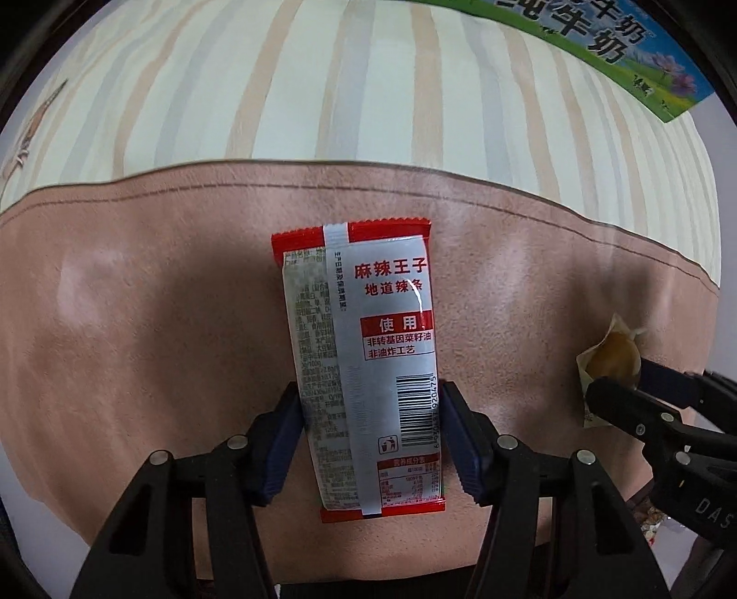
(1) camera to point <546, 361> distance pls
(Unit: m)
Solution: about 0.133 m
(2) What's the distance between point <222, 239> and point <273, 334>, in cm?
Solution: about 5.1 cm
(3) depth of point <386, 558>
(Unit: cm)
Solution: about 13.7 cm
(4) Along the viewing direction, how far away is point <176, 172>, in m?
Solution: about 0.105 m
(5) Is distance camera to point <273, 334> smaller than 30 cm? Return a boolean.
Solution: true
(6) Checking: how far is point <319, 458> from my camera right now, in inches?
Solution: about 4.2 in
